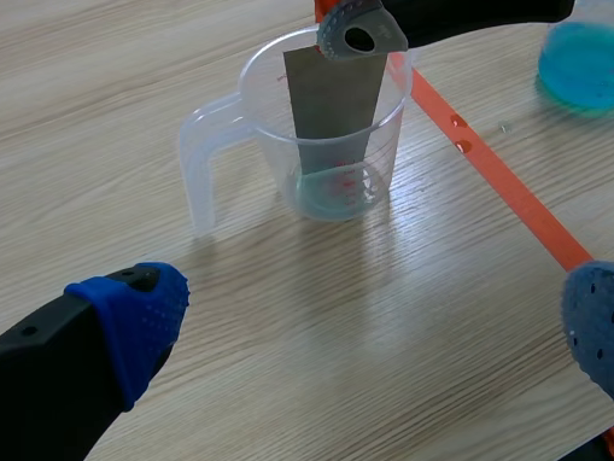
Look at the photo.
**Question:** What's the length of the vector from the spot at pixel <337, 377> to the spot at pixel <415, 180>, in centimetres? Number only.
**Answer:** 14.5

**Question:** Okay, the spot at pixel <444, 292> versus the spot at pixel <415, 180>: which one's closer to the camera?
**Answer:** spot at pixel <444, 292>

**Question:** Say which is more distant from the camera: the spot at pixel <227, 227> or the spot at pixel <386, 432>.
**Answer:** spot at pixel <227, 227>

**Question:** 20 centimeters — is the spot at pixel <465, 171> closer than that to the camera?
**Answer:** no

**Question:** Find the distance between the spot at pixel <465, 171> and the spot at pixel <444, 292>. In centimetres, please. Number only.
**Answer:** 9.5

